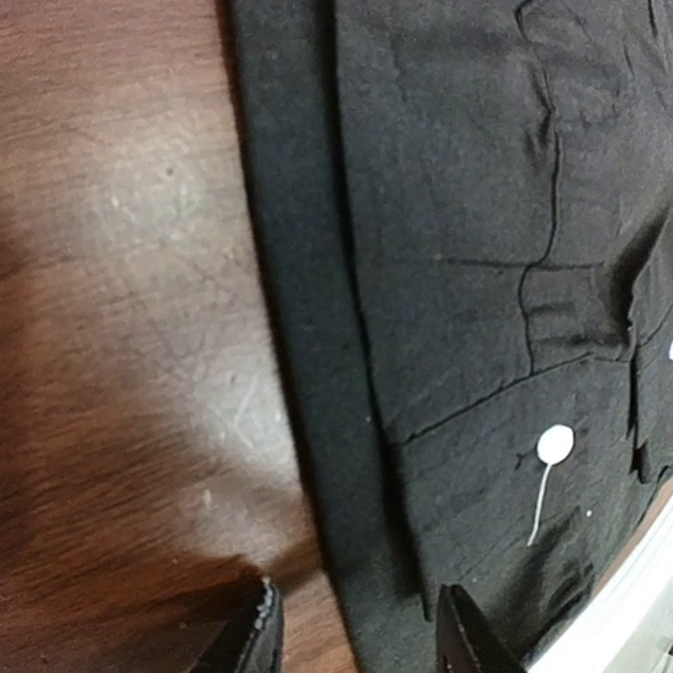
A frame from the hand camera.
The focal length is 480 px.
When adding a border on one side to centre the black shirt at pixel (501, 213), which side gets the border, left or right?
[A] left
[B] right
B
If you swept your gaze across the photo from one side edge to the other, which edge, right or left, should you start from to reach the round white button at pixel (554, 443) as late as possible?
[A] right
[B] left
B
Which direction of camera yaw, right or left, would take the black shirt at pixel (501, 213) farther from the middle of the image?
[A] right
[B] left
B
